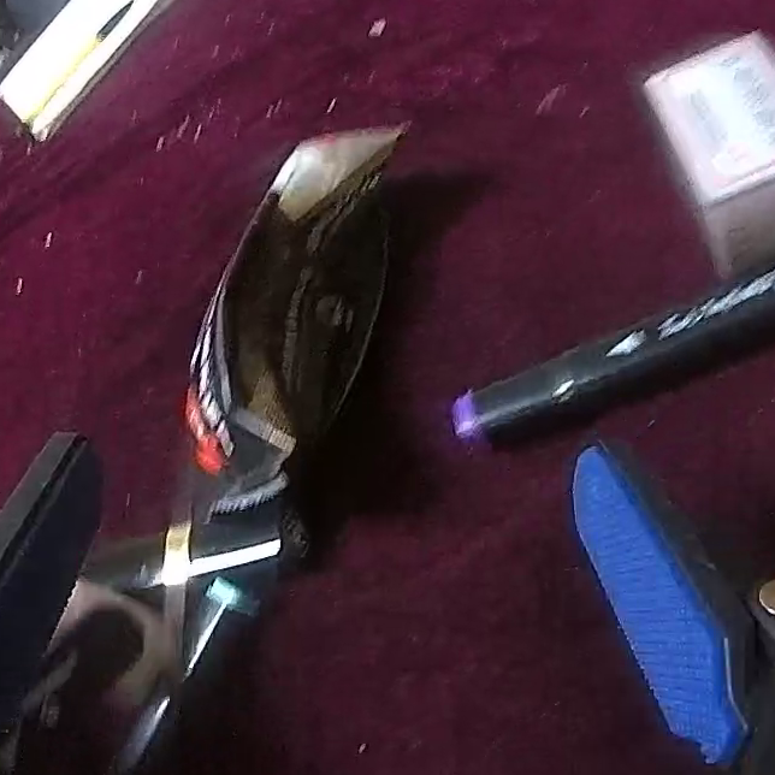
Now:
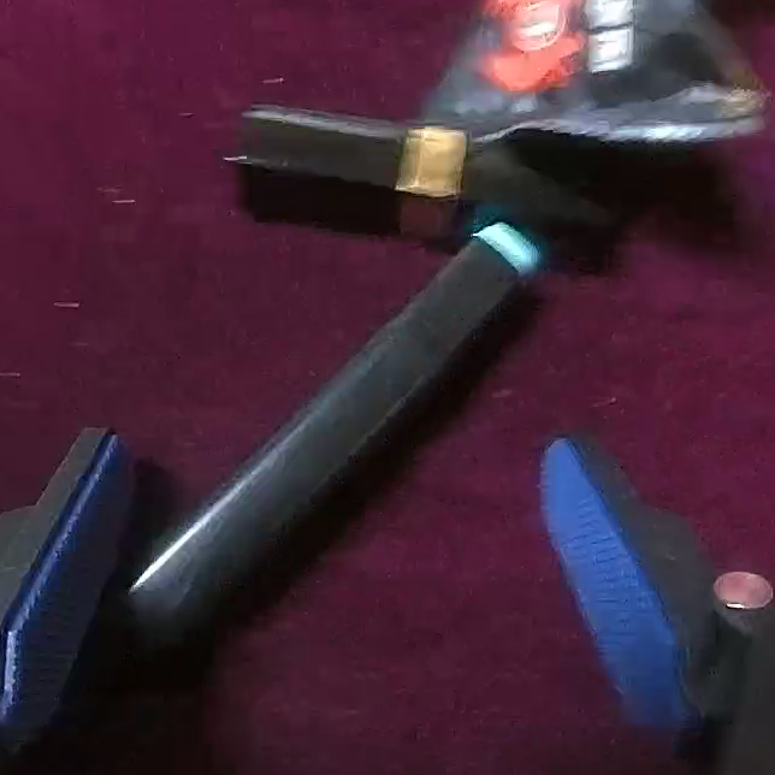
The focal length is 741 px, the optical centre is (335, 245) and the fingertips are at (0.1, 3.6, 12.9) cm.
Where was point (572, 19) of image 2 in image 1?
[204, 421]
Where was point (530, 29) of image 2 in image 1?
[197, 430]
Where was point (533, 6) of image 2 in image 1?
[195, 412]
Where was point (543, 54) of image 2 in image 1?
[208, 446]
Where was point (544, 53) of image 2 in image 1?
[208, 445]
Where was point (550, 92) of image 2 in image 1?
[216, 477]
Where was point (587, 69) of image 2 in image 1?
[224, 454]
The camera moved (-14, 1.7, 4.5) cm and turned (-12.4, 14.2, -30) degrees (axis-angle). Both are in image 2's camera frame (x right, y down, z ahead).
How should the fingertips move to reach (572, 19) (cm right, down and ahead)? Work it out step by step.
In image 1: (204, 421)
Lens distortion: noticeable, but triangulation still works here
Corrected for the turn = (204, 421) rotated by (12.4, -14.2, 30) degrees = (-22, 128)
Shift in x = -22 - 572 = -594 px
Pixels from centre = -22 - 335 = -357 px
Depth = (focal length · move right - pixels from centre · move ahead) / shift = (741 · (-14) - (-357) · 4.5) / (-594) = (-10374 - (-1606.5)) / (-594) = -8767.5 / (-594) = 14.8 cm
Right of the camera ≈ 5.1 cm
Down from the camera ≈ -4.8 cm
From the fingertips = (right, down, depth) - fingertips = (5.1, -4.8, 14.8) - (0.1, 3.6, 12.9) = (5.0, -8.4, 1.9) cm
Between the fingers? no
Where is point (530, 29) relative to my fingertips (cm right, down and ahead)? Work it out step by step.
In image 1: (197, 430)
Lens distortion: noticeable, but triangulation still works here
Corrected for the turn = (197, 430) rotated by (12.4, -14.2, 30) degrees = (-34, 132)
Shift in x = -34 - 530 = -564 px
Pixels from centre = -34 - 335 = -369 px
Depth = (focal length · move right - pixels from centre · move ahead) / shift = (741 · (-14) - (-369) · 4.5) / (-564) = (-10374 - (-1660.5)) / (-564) = -8713.5 / (-564) = 15.4 cm
Right of the camera ≈ 4.3 cm
Down from the camera ≈ -4.8 cm
From the fingertips = (right, down, depth) - fingertips = (4.3, -4.8, 15.4) - (0.1, 3.6, 12.9) = (4.2, -8.4, 2.5) cm
Between the fingers? no
